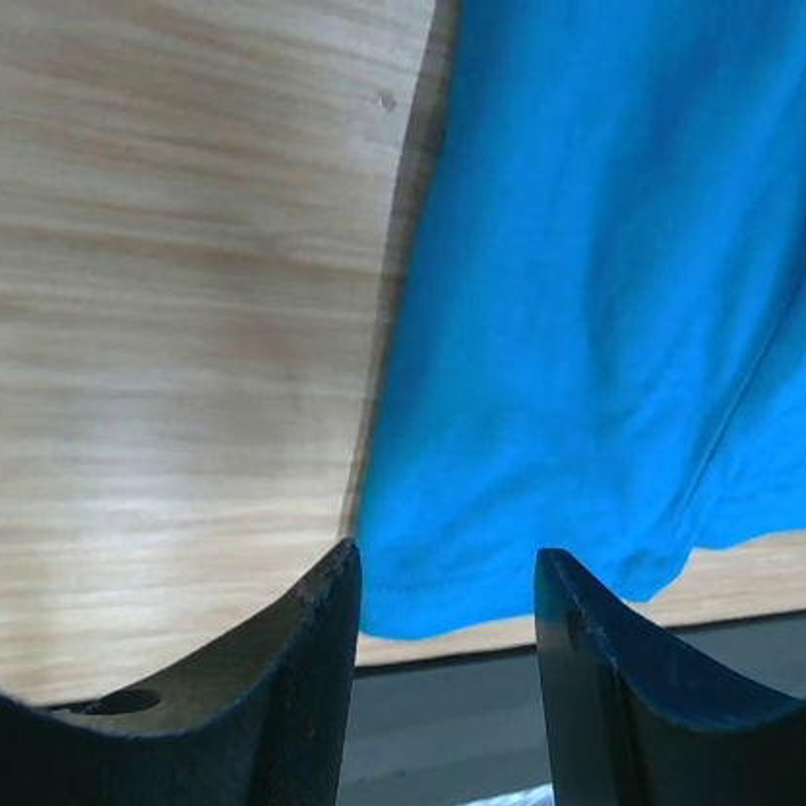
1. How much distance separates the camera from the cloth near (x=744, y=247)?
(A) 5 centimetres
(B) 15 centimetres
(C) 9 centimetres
B
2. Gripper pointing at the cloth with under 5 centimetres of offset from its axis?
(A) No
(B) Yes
A
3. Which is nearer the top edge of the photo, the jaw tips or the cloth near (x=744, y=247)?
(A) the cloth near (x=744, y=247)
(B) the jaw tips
A
